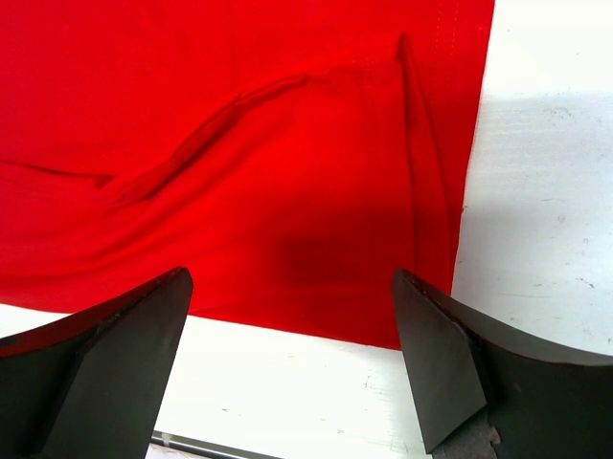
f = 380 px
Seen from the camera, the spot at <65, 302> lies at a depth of 27.8 cm.
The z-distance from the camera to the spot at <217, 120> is 18.7 cm.
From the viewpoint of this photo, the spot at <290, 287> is 21.8 cm away.
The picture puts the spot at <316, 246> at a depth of 20.2 cm.
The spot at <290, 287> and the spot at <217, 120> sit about 10.0 cm from each other.
